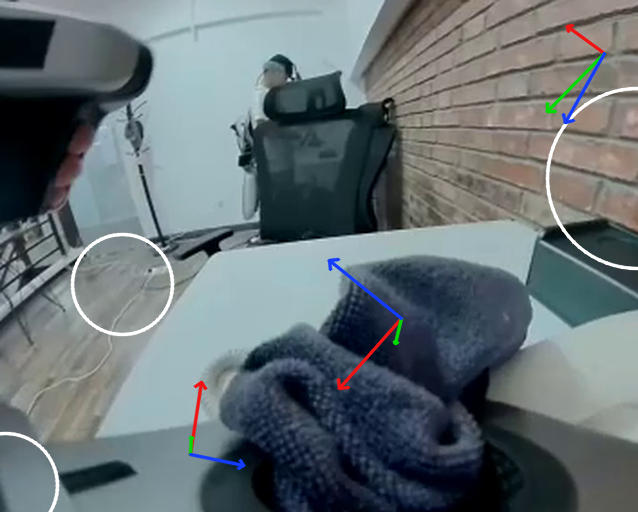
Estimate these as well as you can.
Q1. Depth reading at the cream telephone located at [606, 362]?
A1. about 7.8 centimetres

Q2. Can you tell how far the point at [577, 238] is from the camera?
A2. about 22.4 centimetres

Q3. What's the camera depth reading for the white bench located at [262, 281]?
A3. about 39.9 centimetres

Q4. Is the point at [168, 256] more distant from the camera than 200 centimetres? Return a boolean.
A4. true

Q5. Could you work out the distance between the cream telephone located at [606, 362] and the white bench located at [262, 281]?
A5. about 38.4 centimetres

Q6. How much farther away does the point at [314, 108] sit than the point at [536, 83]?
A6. about 64.2 centimetres

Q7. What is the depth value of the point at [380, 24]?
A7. about 103.0 centimetres

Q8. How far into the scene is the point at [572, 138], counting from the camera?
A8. about 29.1 centimetres

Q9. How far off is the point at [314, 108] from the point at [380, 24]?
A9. about 57.7 centimetres

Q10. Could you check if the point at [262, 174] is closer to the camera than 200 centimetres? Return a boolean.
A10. true

